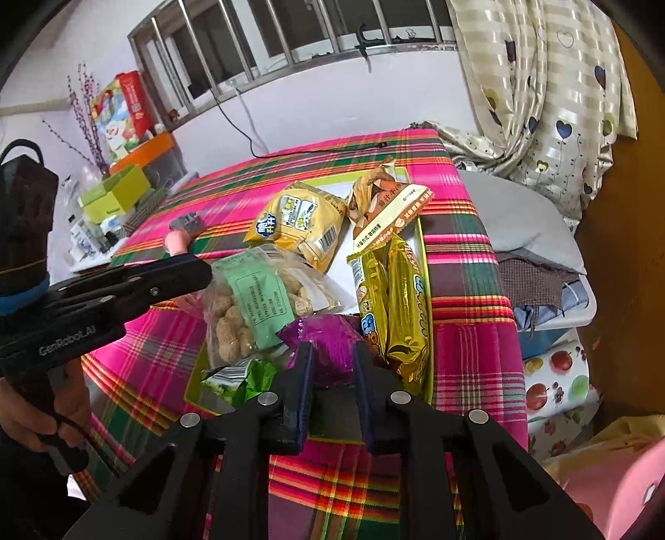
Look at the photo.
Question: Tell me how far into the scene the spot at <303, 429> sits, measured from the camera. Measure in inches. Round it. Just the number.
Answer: 3

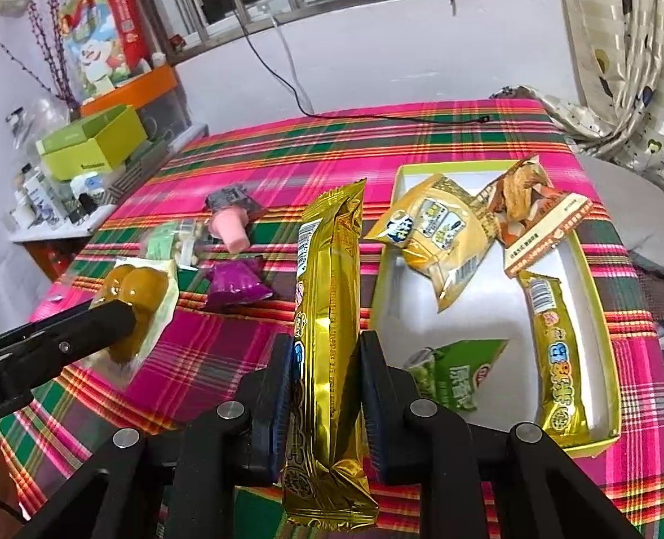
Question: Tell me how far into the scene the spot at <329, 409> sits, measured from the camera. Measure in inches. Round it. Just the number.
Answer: 4

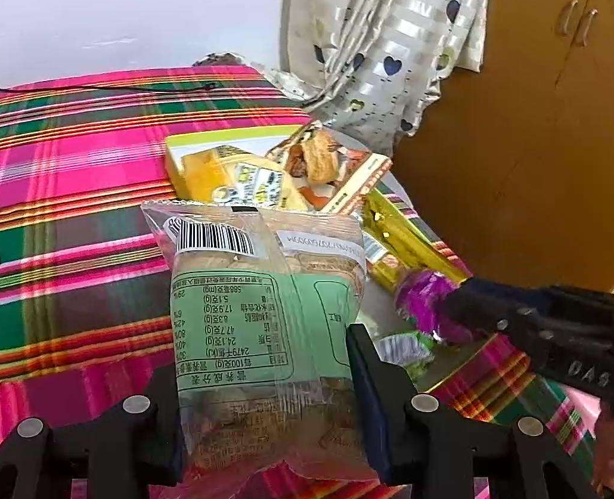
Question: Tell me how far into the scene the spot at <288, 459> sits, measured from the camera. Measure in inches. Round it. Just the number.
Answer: 4

